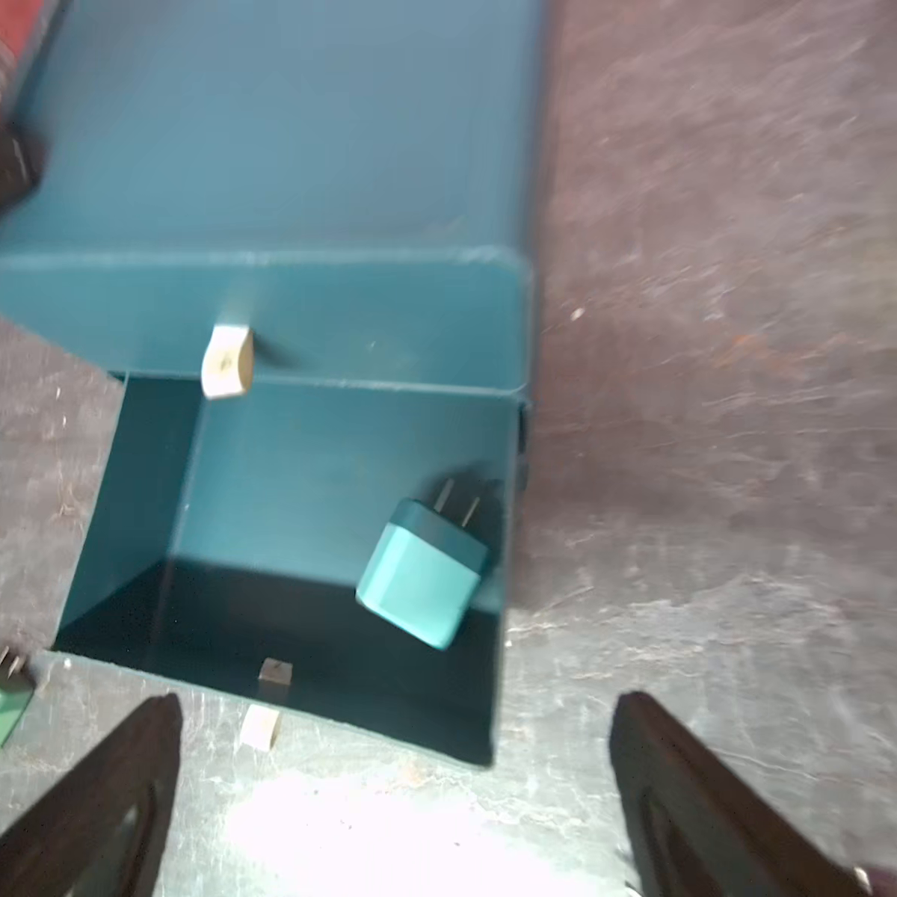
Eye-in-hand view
the teal plug L/R of the jaws = right
the teal plug ahead of fingertips along the tool axis = 103 millimetres
